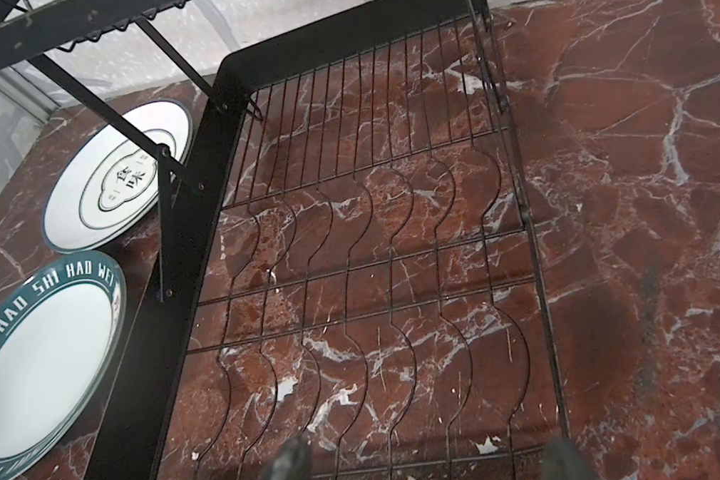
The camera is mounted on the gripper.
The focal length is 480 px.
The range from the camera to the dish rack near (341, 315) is 14.8 inches.
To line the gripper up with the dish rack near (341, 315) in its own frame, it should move 2.6 inches left and 6.5 inches down.
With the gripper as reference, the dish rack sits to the left.
